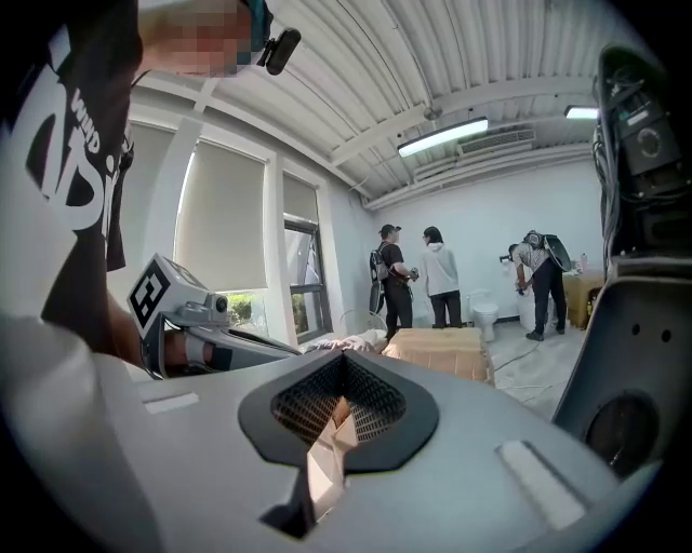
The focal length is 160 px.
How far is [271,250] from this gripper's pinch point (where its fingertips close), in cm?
150.5

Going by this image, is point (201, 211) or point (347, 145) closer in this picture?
point (201, 211)

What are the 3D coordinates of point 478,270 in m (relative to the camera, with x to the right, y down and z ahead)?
(2.042, -0.040, 2.210)

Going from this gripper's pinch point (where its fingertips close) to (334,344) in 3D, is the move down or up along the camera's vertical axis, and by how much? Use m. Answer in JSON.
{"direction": "down", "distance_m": 0.425}

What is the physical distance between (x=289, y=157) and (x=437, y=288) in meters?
2.236

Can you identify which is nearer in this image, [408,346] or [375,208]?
[408,346]

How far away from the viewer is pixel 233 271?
1.186m

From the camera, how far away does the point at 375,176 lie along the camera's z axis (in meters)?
2.554

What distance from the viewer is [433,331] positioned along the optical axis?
0.925 metres

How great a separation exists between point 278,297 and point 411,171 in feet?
9.217

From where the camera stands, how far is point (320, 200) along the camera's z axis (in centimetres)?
217.3

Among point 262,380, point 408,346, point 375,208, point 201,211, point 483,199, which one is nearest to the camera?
point 262,380

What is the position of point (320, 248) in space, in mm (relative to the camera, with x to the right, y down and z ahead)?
(-384, -324, 2161)

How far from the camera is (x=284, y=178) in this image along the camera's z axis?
1.763 meters

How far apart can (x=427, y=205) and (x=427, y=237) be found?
1259 mm

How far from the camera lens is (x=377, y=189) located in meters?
2.962

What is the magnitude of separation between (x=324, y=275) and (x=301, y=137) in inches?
68.29

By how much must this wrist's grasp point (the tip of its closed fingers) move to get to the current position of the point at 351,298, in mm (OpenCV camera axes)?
(42, 285, 2043)

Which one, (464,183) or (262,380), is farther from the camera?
(464,183)

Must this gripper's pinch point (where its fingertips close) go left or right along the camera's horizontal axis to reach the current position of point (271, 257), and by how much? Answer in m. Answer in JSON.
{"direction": "left", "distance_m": 0.699}

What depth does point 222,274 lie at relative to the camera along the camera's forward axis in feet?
3.640

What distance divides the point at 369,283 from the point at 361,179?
1769 millimetres

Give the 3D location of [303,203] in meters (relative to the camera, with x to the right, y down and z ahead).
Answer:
(-0.595, -0.900, 1.988)

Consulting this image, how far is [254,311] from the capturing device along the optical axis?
1.457 meters

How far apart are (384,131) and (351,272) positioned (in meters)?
1.812

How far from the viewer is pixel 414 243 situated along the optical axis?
280.0cm

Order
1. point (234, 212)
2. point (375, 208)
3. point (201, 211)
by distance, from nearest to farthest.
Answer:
point (201, 211) < point (234, 212) < point (375, 208)
